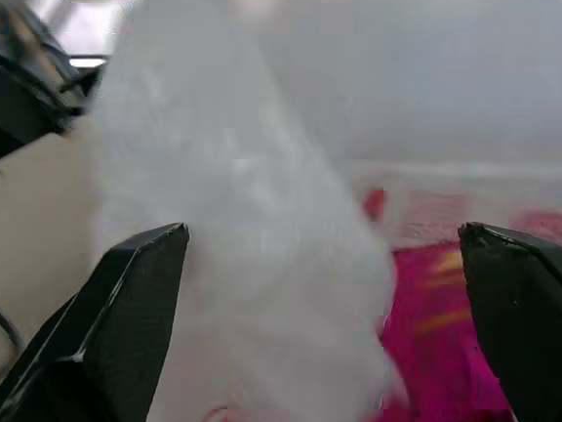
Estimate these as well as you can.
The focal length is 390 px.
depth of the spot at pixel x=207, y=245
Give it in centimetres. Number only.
10.1
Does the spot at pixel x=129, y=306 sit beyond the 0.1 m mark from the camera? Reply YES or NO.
NO.
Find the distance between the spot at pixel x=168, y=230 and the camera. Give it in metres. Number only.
0.090
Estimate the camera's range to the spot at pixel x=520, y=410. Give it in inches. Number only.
2.8
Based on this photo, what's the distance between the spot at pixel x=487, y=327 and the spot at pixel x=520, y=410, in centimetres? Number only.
1.8
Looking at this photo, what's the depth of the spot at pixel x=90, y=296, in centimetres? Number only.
6.5
